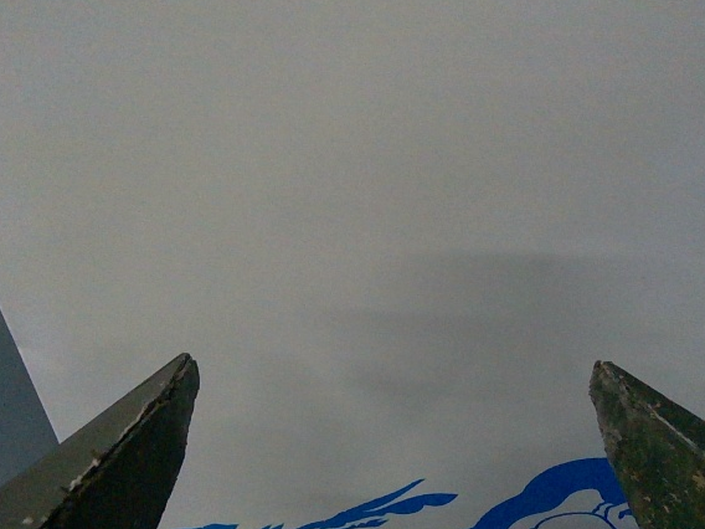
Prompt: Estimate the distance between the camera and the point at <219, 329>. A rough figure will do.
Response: About 17 centimetres.

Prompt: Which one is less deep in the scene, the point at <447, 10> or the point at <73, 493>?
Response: The point at <73, 493>, I think.

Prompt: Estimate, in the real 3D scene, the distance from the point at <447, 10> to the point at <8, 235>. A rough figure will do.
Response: About 15 centimetres, straight-line.

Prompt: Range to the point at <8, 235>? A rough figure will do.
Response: It's roughly 16 centimetres from the lens.

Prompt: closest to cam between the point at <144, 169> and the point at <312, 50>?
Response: The point at <312, 50> is nearer the lens.

